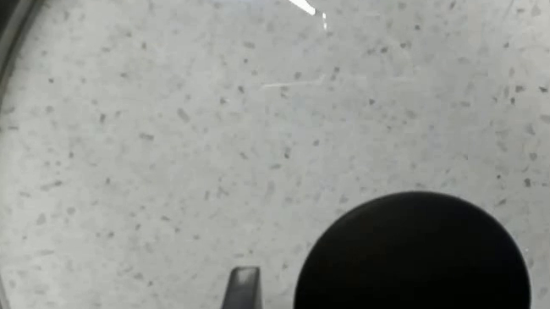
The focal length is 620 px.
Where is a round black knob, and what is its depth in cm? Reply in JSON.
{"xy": [412, 295], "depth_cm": 14.7}
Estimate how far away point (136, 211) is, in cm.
20.7
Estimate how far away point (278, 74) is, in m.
0.198
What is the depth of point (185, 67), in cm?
19.6
